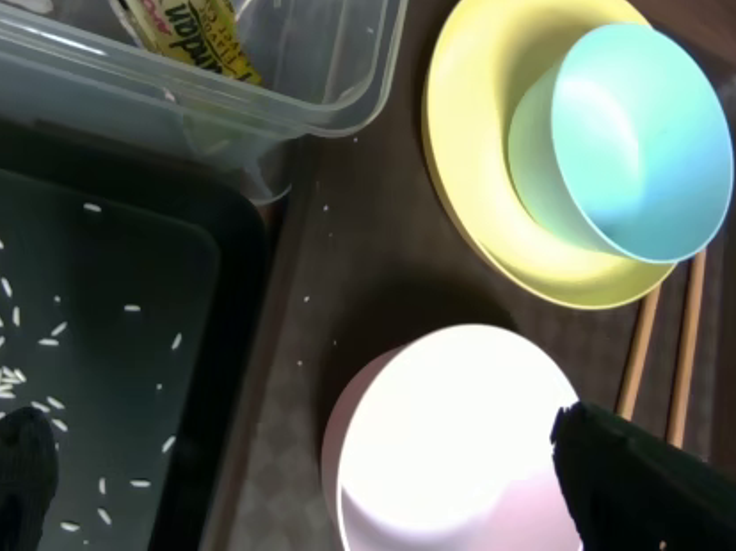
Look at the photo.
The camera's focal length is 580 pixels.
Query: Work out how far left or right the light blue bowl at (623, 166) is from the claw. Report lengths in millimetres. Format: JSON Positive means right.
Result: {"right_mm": 181}
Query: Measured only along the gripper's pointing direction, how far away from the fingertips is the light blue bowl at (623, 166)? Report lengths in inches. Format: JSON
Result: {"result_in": 9.3}
